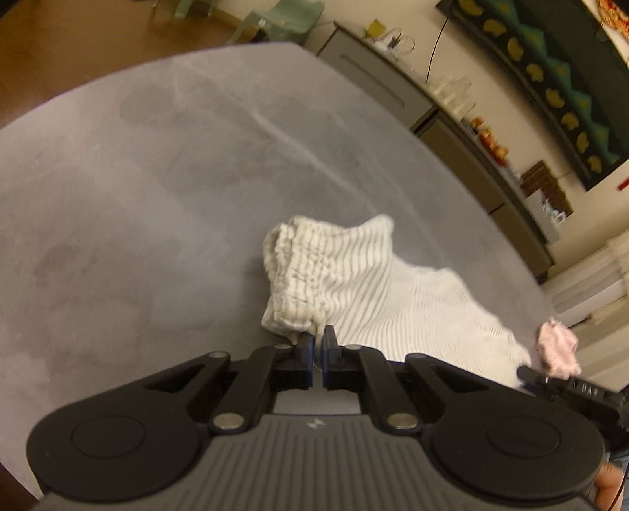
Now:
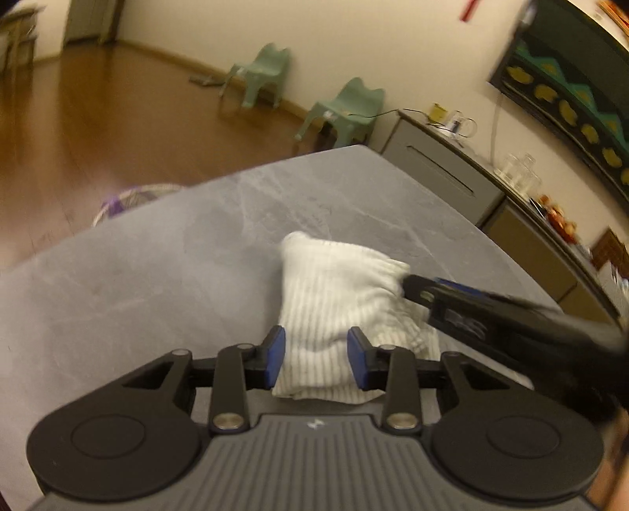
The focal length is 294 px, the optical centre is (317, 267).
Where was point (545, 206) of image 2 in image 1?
[478, 127]
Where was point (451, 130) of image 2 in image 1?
[388, 45]
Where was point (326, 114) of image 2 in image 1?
[260, 23]
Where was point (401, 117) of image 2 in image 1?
[338, 28]
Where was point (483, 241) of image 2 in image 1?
[408, 136]
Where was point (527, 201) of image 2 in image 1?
[459, 119]
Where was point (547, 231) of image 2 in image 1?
[477, 149]
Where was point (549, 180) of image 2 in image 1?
[483, 103]
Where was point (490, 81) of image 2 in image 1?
[438, 5]
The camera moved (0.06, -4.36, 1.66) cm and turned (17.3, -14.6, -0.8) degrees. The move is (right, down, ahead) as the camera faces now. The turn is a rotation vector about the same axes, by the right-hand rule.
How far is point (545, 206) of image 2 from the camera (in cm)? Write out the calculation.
In image 1: (478, 127)
Lens distortion: too large to triangulate
Depth ≈ 117.4 cm
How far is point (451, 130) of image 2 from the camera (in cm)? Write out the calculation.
In image 1: (388, 45)
Lens distortion: too large to triangulate
Depth ≈ 125.6 cm
